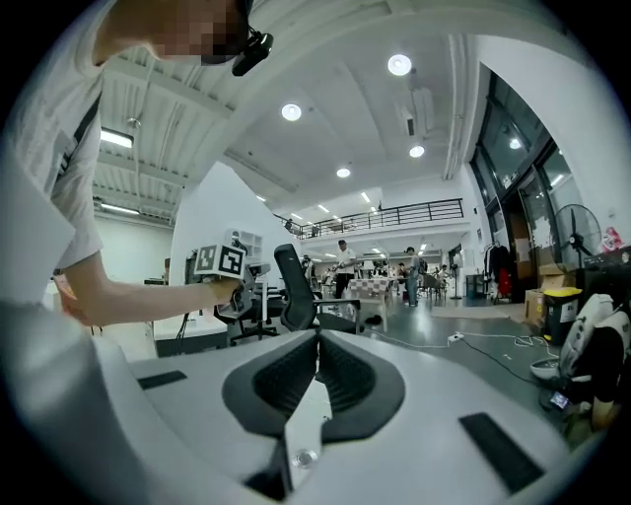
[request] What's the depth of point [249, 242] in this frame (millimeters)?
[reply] roughly 3730mm
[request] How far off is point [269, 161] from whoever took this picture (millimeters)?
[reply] roughly 5834mm
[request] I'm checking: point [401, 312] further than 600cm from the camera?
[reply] no
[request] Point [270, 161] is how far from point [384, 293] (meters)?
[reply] roughly 6.940m
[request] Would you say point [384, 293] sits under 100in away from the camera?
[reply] yes
